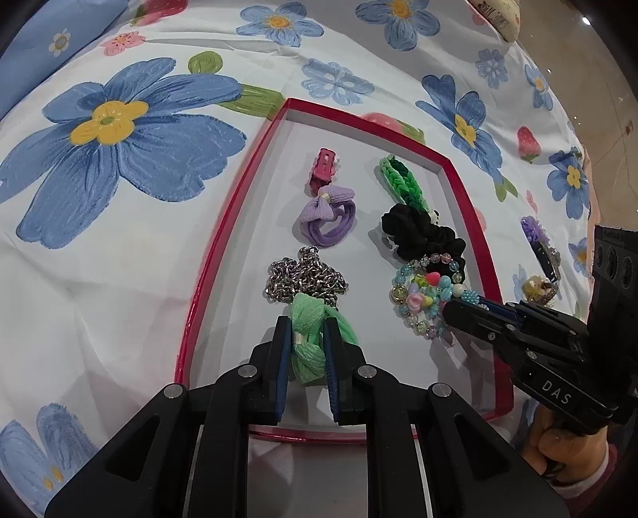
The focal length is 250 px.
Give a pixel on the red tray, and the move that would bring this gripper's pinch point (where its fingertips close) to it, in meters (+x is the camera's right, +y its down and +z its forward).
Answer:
(223,239), offset (-0.045, -0.047, -0.003)

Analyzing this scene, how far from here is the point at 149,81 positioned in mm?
180

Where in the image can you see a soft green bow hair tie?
(309, 338)

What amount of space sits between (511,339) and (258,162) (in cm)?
20.7

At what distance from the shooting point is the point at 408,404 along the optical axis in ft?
0.215

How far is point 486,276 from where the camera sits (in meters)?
0.176

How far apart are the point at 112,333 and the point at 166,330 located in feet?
0.103

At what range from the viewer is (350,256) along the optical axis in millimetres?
170

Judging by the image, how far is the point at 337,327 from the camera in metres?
0.111

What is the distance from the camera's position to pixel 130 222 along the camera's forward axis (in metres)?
0.121

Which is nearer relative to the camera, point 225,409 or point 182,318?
point 225,409

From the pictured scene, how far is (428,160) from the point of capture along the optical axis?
26.4 cm

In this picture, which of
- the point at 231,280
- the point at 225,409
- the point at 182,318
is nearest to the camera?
the point at 225,409

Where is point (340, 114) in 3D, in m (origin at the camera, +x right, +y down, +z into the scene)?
(0.037, -0.164, 0.238)

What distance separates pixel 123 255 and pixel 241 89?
8.71 inches

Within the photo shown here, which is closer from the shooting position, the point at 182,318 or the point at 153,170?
the point at 182,318

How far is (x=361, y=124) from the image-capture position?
244mm

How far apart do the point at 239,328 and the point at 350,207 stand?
4.69 inches

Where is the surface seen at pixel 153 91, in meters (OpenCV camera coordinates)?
(-0.165, -0.182, 0.176)
